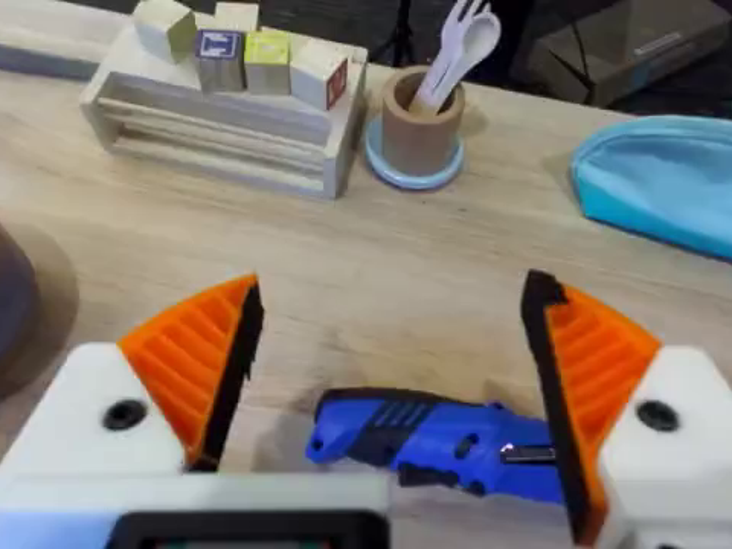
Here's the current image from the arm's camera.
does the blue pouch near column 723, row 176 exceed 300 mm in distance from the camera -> yes
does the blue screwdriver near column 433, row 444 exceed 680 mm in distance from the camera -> no
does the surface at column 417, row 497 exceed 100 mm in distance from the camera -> yes
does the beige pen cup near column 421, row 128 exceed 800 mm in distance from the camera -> no
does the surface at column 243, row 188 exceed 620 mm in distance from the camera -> no
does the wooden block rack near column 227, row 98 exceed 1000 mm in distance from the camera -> no
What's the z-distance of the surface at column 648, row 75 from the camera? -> The depth is 1697 mm.
